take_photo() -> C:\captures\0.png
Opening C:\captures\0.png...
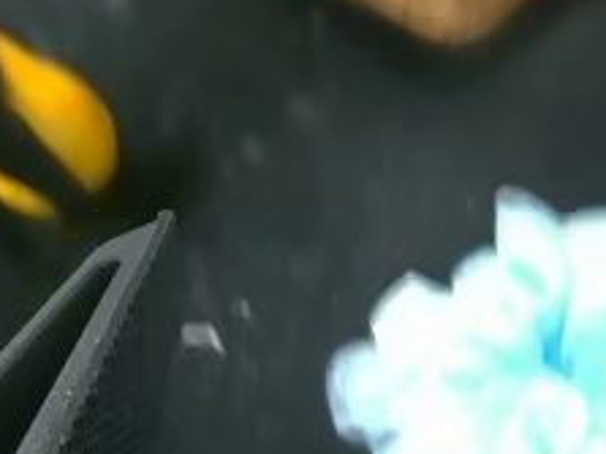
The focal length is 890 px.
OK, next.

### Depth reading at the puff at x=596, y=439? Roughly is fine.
233 mm, roughly.

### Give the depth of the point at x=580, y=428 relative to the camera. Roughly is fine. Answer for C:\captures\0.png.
About 234 mm from the camera.

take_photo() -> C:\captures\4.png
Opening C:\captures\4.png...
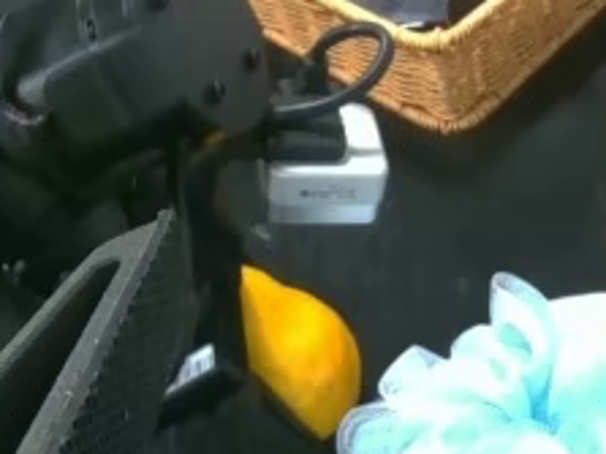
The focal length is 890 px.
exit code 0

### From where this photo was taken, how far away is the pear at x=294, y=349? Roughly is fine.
The depth is 372 mm.

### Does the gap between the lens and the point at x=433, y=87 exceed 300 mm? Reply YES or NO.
YES

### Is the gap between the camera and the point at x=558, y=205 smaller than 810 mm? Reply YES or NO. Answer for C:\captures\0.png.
YES

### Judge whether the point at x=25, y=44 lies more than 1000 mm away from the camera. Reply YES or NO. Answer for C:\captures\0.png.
NO

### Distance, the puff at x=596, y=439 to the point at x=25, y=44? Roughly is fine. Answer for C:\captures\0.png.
About 444 mm apart.

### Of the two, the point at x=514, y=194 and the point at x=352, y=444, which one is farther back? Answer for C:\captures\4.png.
The point at x=514, y=194 is further away.

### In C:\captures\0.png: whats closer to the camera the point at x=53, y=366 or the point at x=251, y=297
Going with the point at x=53, y=366.

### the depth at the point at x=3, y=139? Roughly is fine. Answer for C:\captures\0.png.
416 mm from the camera.

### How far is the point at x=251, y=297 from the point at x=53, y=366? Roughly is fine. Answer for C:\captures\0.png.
My estimate is 307 mm.

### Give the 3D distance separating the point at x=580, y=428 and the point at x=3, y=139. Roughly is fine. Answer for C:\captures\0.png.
Approximately 290 mm.

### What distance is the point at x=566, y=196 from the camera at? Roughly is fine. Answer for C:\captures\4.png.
That's 453 mm.

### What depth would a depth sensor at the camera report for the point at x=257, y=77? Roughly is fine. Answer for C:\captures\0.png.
The point at x=257, y=77 sits about 490 mm away.

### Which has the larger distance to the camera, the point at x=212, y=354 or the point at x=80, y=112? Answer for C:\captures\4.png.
The point at x=212, y=354 sits farther back.

